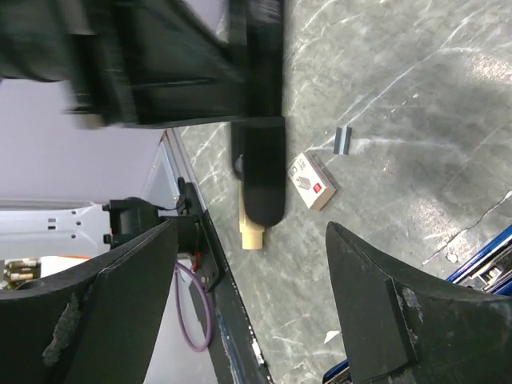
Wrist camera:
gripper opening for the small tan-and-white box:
3.2 centimeters
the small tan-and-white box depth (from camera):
31.3 centimeters
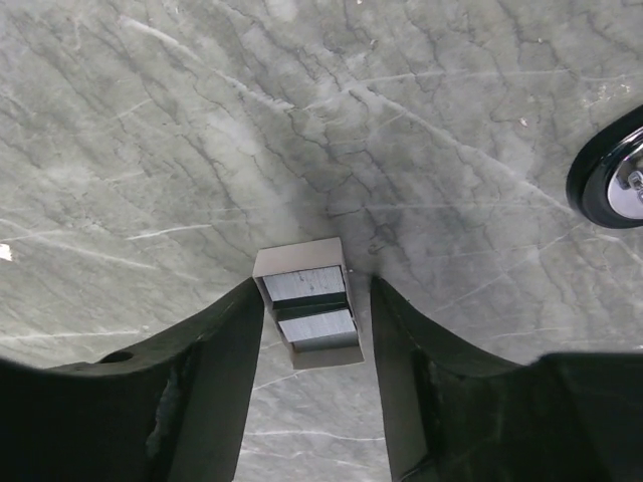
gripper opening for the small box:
2.9 centimeters
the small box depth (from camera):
13.1 centimeters
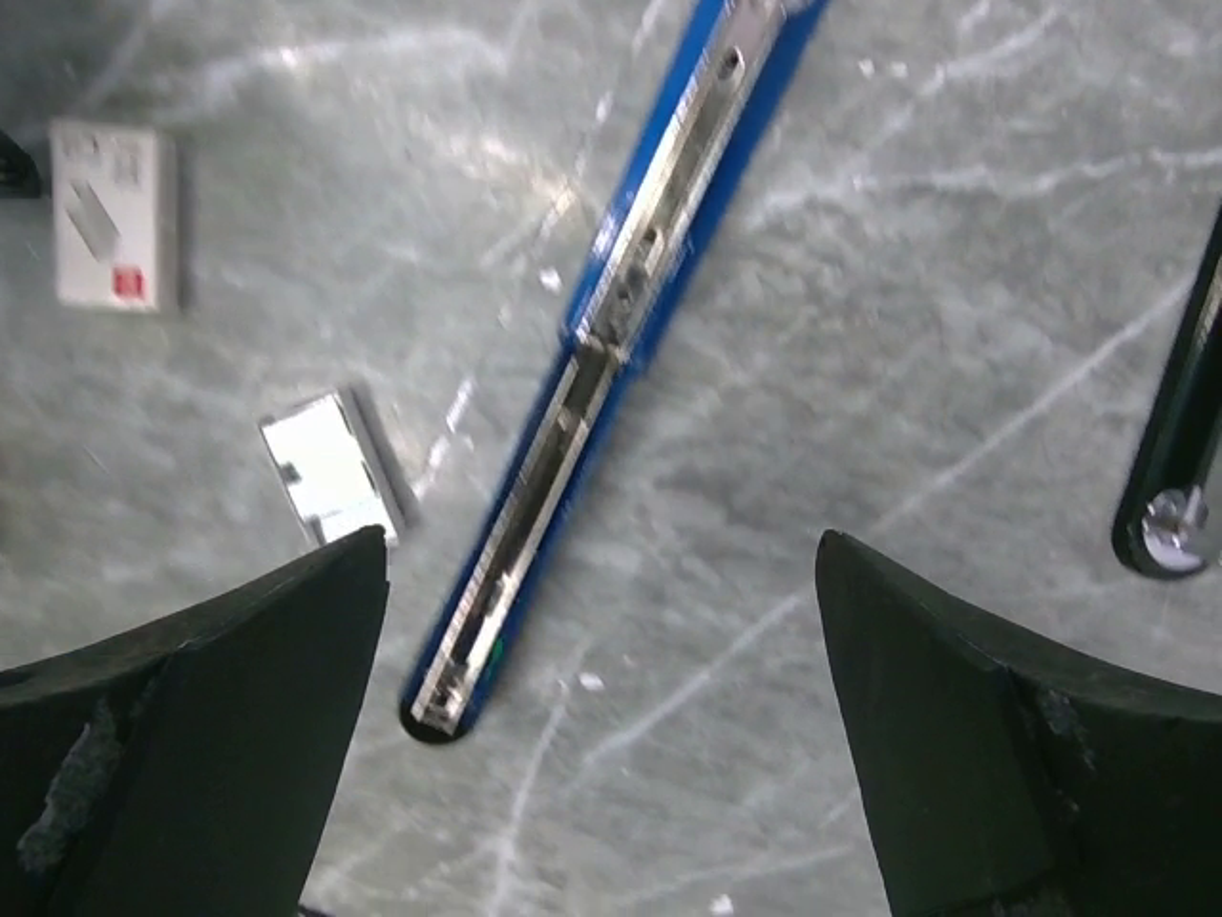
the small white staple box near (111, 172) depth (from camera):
22.6 centimeters
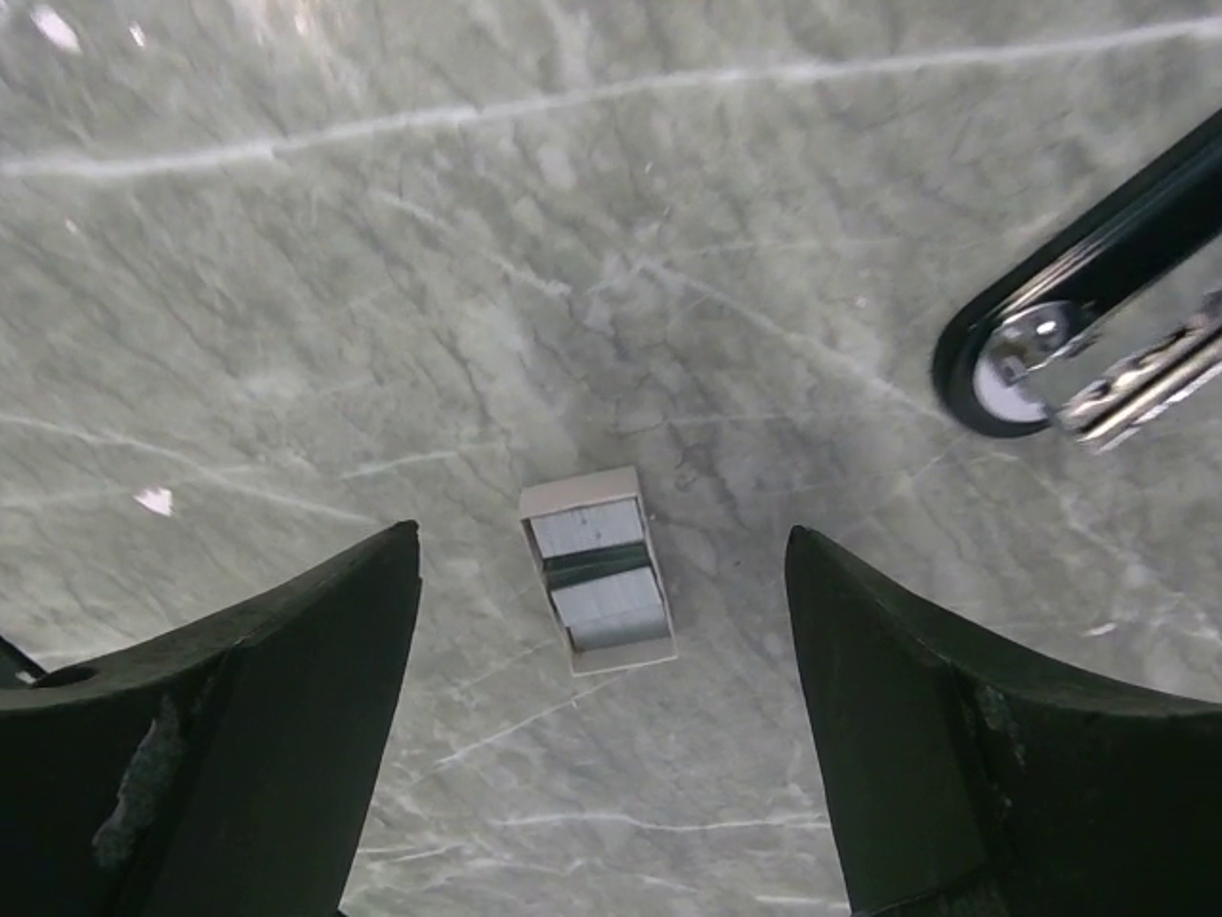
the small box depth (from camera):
18.2 centimeters
